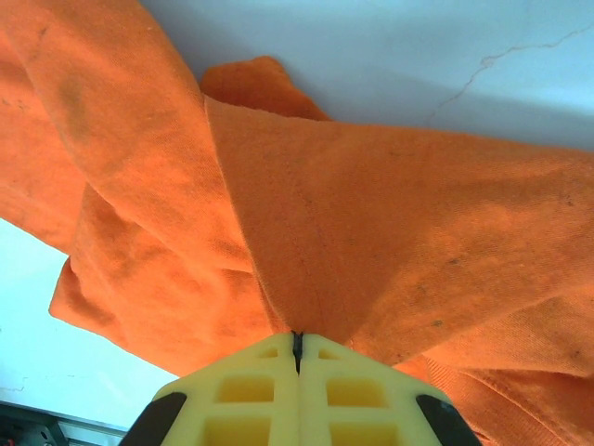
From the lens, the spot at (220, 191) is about 5.7 in away.
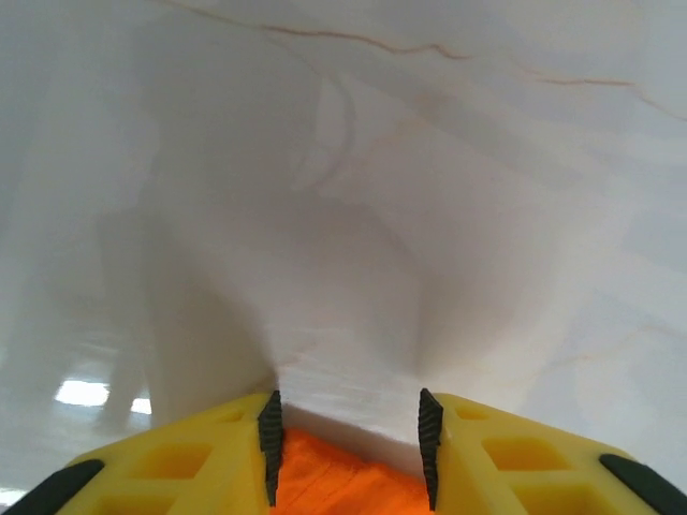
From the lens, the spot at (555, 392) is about 4.4 in away.
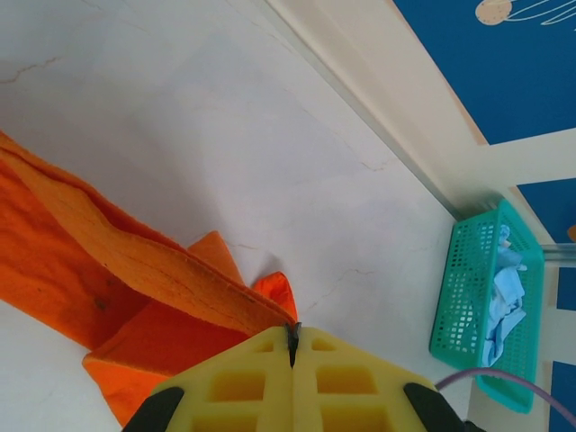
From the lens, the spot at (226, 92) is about 16.4 in away.
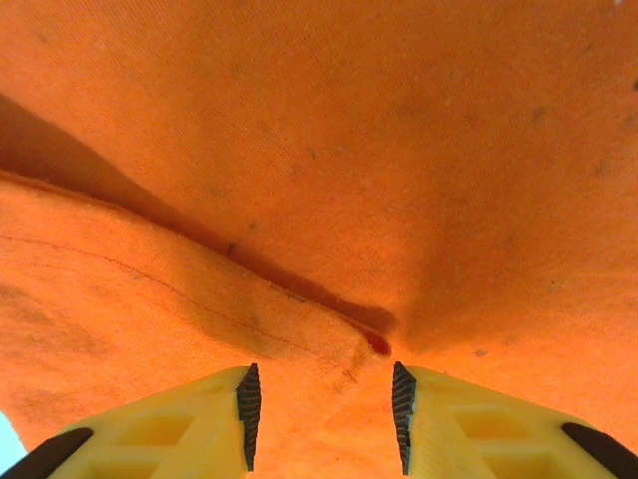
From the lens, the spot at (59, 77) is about 2.9 in away.
